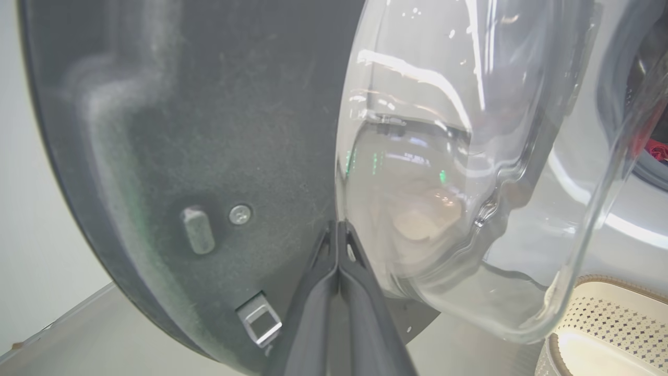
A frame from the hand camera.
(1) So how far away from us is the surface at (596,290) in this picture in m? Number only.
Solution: 0.411
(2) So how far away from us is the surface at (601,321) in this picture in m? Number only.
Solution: 0.413
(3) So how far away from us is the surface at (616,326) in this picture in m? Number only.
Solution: 0.403
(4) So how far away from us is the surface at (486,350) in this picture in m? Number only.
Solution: 0.457
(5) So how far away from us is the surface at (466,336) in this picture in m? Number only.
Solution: 0.483
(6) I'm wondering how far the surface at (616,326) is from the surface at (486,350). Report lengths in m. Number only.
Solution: 0.214
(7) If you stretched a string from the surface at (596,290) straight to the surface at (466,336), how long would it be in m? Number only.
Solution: 0.230
